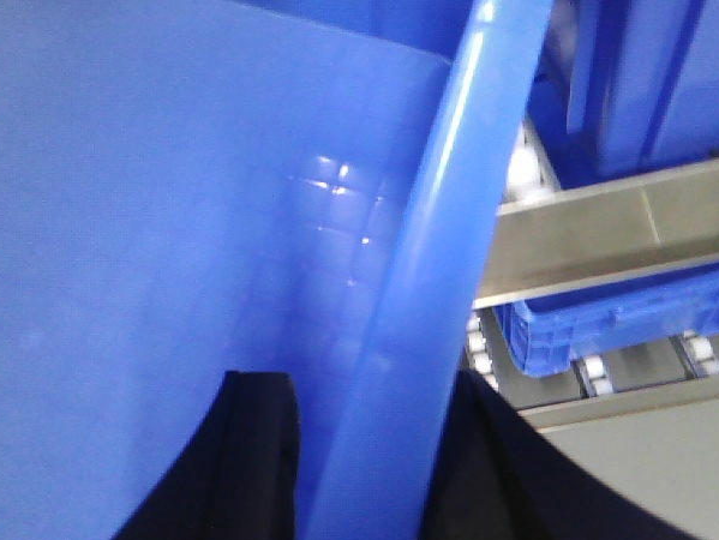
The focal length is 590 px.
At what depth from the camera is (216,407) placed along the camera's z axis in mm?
98

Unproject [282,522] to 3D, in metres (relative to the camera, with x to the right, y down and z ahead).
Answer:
(-0.010, 0.032, 0.077)

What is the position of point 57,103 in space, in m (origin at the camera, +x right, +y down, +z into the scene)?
(-0.151, -0.083, 0.291)

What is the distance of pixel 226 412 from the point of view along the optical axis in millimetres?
95

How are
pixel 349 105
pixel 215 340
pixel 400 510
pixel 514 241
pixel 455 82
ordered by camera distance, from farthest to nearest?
pixel 514 241 → pixel 349 105 → pixel 215 340 → pixel 455 82 → pixel 400 510

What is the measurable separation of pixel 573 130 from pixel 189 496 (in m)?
0.36

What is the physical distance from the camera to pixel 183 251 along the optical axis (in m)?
0.26

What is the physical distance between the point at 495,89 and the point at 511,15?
0.03 meters

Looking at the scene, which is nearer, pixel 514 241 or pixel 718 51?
pixel 718 51

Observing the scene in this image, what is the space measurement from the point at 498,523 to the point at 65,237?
9.73 inches

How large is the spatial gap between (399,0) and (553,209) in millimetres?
146

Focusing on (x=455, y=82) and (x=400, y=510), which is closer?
(x=400, y=510)

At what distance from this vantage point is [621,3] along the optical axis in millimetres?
279

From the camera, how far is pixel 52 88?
0.29 m

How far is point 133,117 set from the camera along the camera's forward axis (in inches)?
11.32

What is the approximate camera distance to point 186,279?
25.7cm

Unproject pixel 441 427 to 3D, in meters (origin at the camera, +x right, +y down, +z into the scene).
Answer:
(0.013, 0.025, 0.094)

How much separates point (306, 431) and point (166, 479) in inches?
5.64

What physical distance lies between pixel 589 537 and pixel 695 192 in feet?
1.07

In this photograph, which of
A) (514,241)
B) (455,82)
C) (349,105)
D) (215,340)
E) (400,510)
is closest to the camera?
(400,510)

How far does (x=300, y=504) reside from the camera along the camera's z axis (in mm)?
90

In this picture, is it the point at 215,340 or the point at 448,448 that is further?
the point at 215,340

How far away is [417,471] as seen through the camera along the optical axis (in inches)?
3.51
